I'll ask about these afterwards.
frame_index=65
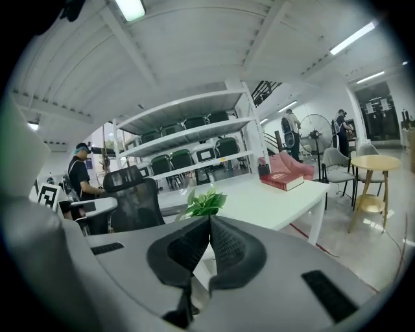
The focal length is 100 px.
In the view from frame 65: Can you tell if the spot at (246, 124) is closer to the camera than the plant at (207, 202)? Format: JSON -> {"answer": false}
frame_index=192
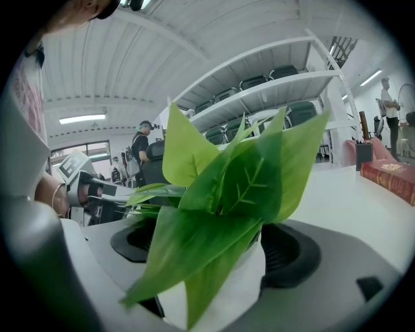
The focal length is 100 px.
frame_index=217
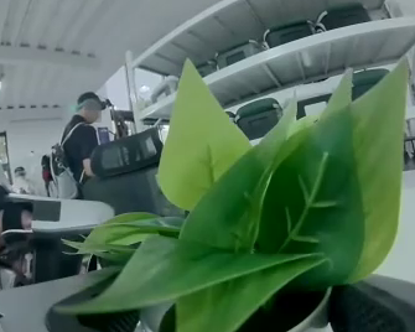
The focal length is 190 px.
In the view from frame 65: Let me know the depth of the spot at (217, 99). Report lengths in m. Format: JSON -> {"answer_m": 1.30}
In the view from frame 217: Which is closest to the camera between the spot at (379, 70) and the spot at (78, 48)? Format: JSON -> {"answer": "spot at (379, 70)"}
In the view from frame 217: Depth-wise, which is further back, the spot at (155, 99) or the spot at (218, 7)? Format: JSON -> {"answer": "spot at (155, 99)"}
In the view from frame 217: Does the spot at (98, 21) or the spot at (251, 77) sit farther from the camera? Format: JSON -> {"answer": "spot at (98, 21)"}
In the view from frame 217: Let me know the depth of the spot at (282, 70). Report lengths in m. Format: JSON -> {"answer_m": 1.06}
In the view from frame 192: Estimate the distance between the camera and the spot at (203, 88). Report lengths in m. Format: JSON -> {"answer_m": 1.13}
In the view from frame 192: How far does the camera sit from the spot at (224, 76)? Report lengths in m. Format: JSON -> {"answer_m": 0.94}
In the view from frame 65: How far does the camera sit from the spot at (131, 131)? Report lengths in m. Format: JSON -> {"answer_m": 1.38}
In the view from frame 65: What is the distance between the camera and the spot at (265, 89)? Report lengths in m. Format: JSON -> {"answer_m": 3.73}
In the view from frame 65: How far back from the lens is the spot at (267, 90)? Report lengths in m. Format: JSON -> {"answer_m": 3.73}
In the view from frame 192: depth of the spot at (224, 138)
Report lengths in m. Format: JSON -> {"answer_m": 1.12}
